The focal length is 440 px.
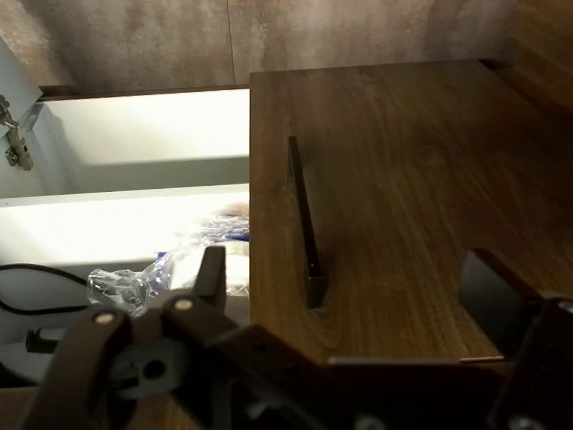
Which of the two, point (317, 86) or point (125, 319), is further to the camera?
point (317, 86)

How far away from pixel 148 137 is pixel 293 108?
30.9 centimetres

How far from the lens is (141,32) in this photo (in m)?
0.79

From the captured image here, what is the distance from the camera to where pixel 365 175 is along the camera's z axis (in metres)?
0.48

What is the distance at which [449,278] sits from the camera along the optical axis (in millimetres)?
363

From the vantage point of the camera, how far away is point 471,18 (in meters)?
0.83

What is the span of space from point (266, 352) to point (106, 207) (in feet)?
1.55

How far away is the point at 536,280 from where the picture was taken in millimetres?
360

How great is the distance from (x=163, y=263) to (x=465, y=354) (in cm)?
27.8

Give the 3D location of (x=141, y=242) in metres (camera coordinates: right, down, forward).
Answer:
(-0.185, 0.035, 0.546)

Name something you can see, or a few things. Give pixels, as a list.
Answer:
- black cable [30,312]

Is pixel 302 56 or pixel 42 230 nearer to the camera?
pixel 42 230

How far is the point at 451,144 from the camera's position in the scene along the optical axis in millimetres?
537

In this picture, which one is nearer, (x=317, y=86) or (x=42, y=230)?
(x=42, y=230)

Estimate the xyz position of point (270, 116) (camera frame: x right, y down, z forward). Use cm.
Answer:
(-2.2, -13.6, 60.2)

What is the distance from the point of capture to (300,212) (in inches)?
14.97

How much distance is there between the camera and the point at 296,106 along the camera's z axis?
2.055 ft

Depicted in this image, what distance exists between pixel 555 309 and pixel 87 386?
0.12 metres
